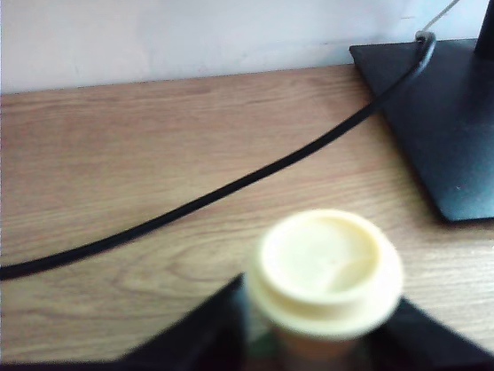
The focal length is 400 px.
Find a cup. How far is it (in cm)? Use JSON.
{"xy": [324, 275], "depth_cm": 8.9}
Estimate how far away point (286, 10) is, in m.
0.260
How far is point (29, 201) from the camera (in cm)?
17.6
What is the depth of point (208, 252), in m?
0.152
